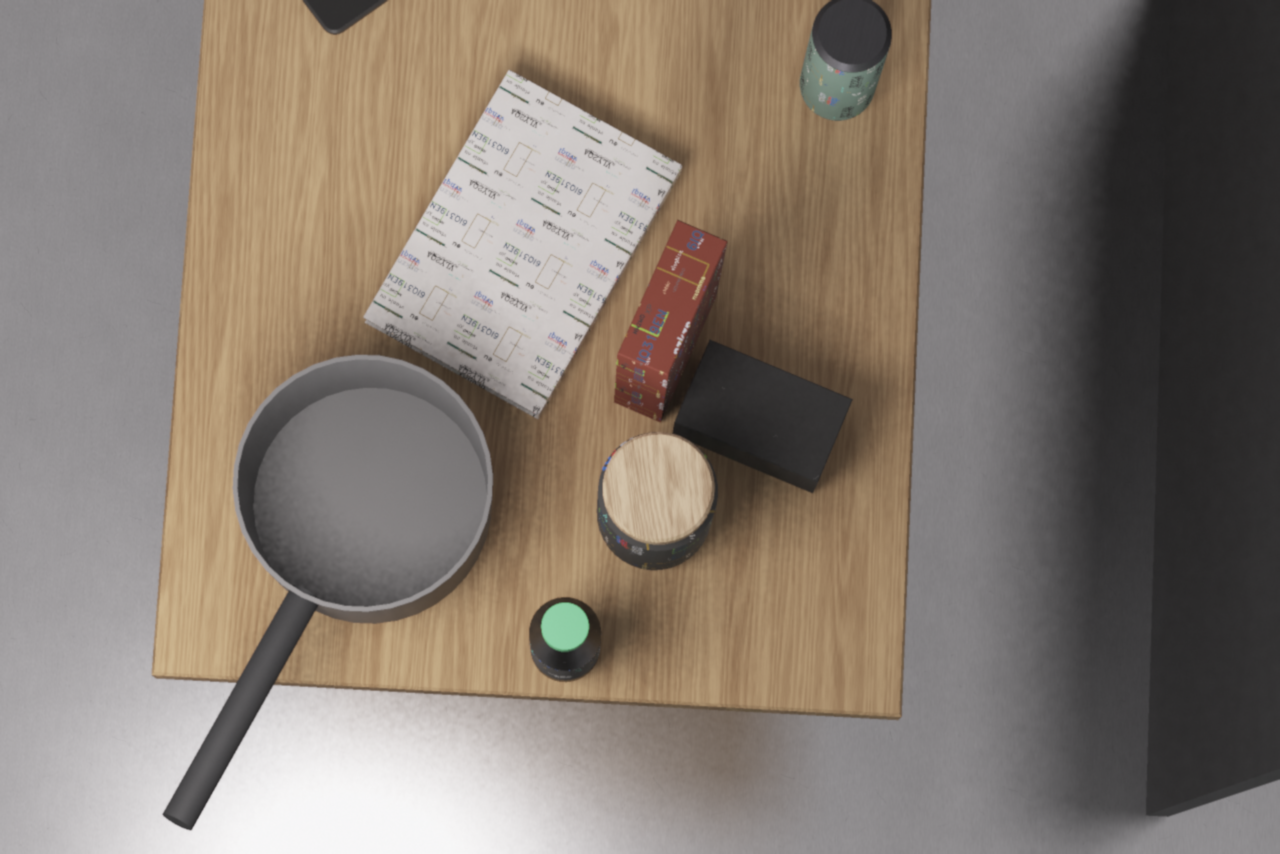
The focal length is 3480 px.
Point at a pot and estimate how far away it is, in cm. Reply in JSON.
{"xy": [347, 519], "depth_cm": 236.3}
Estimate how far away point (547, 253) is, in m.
2.382
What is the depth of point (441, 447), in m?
2.373
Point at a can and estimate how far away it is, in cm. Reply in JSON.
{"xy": [845, 58], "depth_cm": 229.0}
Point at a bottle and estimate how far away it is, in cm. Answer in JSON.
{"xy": [565, 639], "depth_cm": 222.6}
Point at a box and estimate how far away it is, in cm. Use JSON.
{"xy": [761, 416], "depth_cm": 233.3}
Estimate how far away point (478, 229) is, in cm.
238.4
